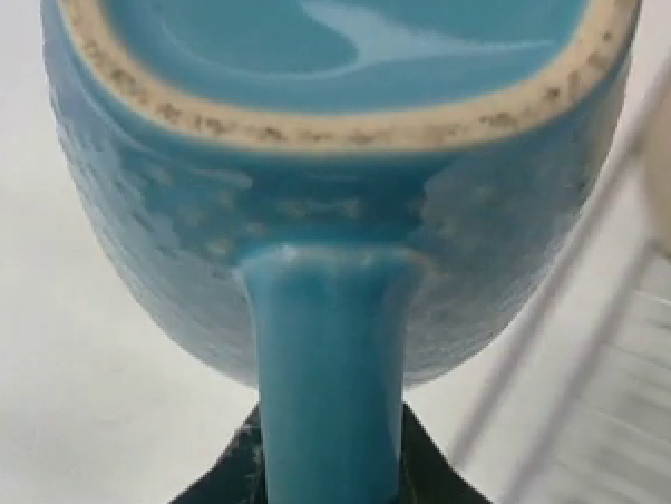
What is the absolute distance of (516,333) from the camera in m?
0.418

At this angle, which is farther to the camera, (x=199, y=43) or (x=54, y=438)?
(x=54, y=438)

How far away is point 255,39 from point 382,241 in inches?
0.86

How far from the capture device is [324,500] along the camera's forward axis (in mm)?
98

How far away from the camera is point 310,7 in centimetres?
7.2

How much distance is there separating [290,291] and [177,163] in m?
0.017

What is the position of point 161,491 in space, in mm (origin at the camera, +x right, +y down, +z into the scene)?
(-96, 133, 472)

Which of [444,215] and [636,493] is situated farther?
[636,493]

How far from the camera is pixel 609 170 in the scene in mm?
440

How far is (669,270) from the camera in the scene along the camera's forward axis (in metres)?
0.397

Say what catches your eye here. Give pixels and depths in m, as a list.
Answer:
- blue mug (342, 68): 0.072 m

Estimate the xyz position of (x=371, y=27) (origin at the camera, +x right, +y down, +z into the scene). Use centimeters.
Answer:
(0.3, -1.8, 7.2)

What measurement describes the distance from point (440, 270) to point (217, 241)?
22 mm

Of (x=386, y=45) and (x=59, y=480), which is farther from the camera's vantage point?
(x=59, y=480)

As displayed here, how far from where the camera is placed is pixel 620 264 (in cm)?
41.0

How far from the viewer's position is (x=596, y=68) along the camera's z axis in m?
0.073

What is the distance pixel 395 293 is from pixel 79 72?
0.035 meters

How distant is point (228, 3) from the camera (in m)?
0.072
